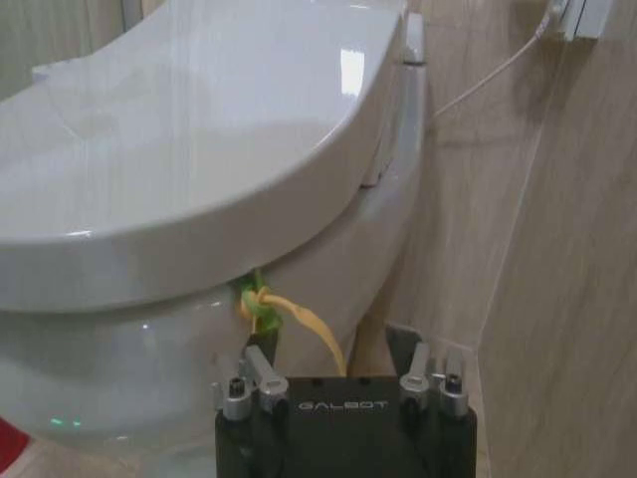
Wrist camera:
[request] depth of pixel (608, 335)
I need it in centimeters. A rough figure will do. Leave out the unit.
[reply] 34
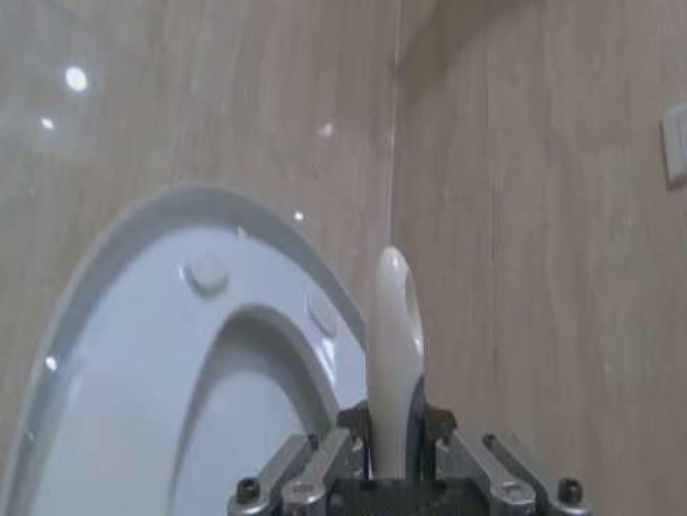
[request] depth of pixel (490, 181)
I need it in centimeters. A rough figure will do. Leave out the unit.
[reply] 91
